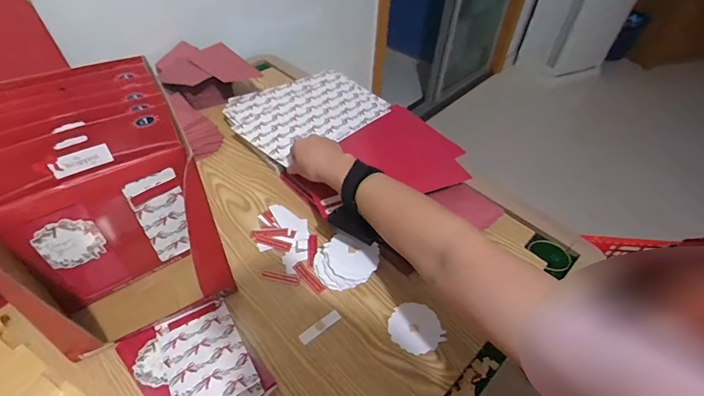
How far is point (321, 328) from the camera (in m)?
0.498
